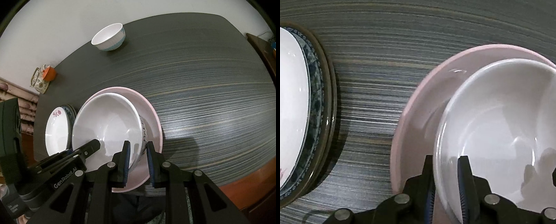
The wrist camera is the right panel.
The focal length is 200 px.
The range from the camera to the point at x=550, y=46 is 196 millimeters.
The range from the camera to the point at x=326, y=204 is 158 millimeters.
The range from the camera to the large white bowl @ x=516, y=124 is 126 millimeters.
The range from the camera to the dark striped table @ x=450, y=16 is 192 millimeters.
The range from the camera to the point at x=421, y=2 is 193 millimeters.
